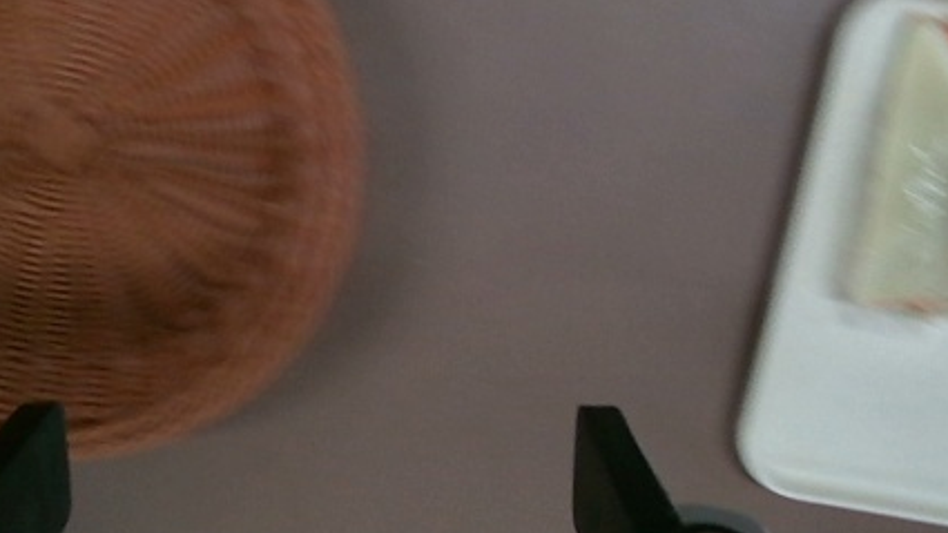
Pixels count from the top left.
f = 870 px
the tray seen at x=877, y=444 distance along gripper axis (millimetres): 256
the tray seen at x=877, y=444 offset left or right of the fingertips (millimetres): 264 right
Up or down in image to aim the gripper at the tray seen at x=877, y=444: down
